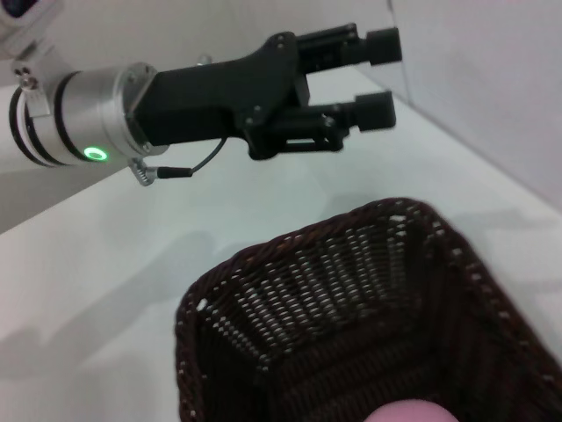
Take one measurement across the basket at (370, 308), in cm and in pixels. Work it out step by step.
True size ≈ 29.7 cm
Edges: (178, 310), (515, 310)
Apparent size = 515 − 178 = 337 px
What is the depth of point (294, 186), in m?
0.77
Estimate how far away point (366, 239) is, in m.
0.55
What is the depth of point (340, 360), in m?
0.57
